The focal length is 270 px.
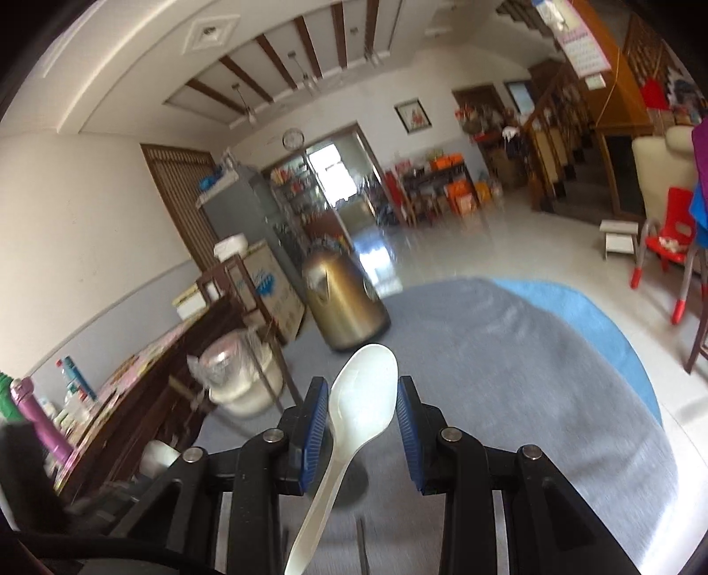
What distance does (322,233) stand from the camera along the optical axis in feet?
14.543

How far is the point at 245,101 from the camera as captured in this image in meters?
2.557

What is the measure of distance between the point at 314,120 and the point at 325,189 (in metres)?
1.272

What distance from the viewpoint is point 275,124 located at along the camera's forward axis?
3583 millimetres

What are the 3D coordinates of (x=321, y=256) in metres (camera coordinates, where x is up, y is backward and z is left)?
(0.109, -0.527, 0.073)

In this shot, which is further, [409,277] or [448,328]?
[409,277]

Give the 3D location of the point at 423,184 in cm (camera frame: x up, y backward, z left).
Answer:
(191.6, -368.5, -97.6)

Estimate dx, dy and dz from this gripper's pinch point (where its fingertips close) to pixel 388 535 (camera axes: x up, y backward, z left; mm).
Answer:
(-198, -82, -30)

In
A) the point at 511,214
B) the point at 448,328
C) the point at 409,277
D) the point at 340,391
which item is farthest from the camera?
the point at 511,214

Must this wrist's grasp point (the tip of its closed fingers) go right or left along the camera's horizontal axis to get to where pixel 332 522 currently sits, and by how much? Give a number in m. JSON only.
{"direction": "left", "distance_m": 0.033}

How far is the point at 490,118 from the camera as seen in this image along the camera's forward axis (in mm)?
3544

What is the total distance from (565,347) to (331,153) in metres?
4.740

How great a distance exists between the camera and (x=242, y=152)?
376.3cm

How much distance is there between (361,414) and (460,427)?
240 millimetres

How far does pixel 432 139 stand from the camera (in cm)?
377.1

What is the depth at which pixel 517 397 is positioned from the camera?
288mm

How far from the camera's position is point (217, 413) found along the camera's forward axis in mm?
584

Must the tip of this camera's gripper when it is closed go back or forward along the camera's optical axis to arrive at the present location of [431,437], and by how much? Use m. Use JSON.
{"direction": "back", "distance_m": 0.049}

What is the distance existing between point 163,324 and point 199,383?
137.1cm

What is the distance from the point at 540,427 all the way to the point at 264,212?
3003 millimetres

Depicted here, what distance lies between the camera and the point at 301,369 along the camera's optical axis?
0.608m

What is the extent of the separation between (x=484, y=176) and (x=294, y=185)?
3.290 meters

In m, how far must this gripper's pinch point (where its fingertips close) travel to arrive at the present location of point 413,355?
0.355

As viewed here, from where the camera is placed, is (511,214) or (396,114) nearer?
(511,214)

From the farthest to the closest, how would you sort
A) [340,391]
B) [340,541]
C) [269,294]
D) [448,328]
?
[269,294] → [448,328] → [340,541] → [340,391]

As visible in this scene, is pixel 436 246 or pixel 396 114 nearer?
pixel 436 246

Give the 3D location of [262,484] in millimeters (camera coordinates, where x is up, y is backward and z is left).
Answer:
(-46, -58, 25)
